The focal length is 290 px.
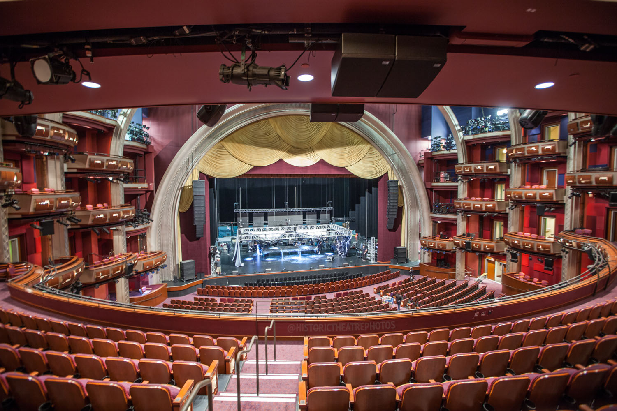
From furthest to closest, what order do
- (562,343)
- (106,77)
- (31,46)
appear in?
1. (562,343)
2. (106,77)
3. (31,46)

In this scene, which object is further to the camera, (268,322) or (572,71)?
(268,322)

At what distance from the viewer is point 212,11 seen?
2338 millimetres

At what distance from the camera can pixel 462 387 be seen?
295cm

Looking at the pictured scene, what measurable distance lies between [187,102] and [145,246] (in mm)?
14867

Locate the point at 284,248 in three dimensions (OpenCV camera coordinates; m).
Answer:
(-1.94, 3.49, 23.56)

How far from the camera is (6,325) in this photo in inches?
186

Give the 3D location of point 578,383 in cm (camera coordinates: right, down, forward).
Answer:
(280, 185, 298)

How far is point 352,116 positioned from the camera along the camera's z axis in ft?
15.0

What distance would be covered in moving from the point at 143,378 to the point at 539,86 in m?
6.18

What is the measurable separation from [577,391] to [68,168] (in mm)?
15248

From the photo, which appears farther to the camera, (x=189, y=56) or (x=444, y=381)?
(x=444, y=381)

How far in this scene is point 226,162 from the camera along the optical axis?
18203mm

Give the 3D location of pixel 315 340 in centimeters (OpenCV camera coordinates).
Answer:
(12, 241, 514)

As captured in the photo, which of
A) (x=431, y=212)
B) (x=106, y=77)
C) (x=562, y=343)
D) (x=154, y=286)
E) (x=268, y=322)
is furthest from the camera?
(x=431, y=212)

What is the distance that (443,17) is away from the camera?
2.41 metres

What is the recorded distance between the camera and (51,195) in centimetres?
875

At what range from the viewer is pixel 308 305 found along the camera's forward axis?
11453 mm

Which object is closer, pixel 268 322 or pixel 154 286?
pixel 268 322

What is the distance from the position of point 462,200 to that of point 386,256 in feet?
23.7

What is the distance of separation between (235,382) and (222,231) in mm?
20862

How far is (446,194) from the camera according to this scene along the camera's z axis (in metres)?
19.7

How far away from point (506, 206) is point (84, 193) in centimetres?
2066
